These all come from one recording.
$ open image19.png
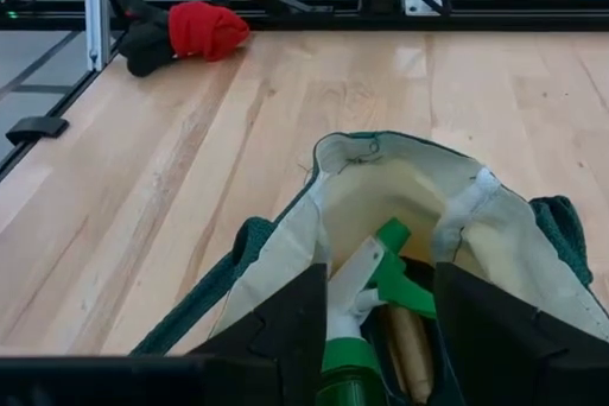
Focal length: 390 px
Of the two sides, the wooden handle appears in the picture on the right.
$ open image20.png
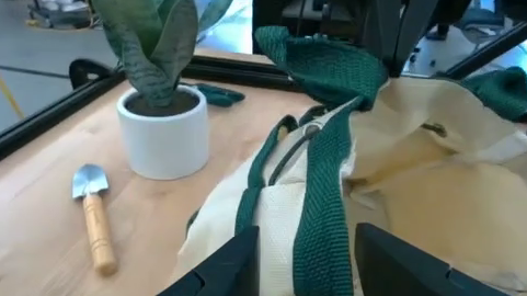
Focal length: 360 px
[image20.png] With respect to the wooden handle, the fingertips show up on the right side of the frame.
